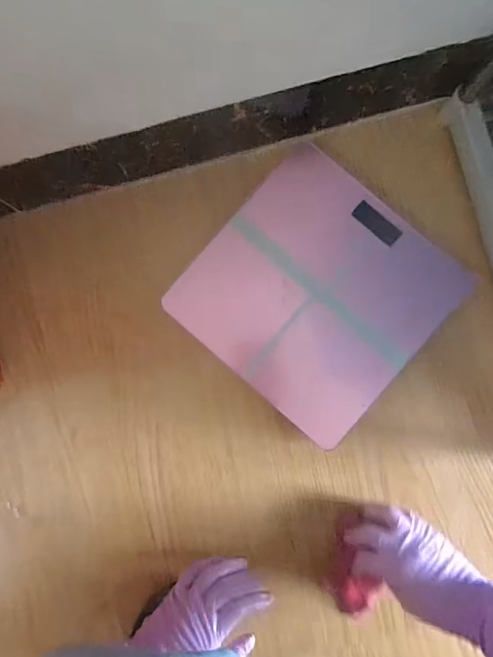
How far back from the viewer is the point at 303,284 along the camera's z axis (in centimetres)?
48.3

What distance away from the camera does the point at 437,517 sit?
1.573ft

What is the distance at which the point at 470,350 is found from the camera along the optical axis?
49.3 centimetres

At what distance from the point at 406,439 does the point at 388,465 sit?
0.037 metres

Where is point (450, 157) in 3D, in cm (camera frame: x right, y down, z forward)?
(23.9, -19.9, 49.1)

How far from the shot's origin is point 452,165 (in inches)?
19.32

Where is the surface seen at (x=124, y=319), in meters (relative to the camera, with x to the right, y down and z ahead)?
(-0.141, -0.011, 0.485)

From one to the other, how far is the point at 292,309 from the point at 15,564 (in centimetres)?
42.3

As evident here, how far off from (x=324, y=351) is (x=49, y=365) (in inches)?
12.37

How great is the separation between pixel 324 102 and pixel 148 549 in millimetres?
540

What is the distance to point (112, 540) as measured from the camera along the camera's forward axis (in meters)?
0.480

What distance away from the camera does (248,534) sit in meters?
0.480

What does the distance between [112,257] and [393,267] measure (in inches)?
12.71

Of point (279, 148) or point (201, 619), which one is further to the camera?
point (279, 148)

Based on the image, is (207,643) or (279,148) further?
(279,148)

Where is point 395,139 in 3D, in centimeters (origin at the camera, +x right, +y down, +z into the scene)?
(18.1, -23.0, 51.2)

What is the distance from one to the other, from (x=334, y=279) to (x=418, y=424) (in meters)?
0.196

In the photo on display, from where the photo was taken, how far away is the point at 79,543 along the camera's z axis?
480 millimetres

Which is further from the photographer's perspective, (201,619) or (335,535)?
(335,535)

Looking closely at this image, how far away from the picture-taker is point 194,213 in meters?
0.501

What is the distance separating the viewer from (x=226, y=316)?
47.9 cm
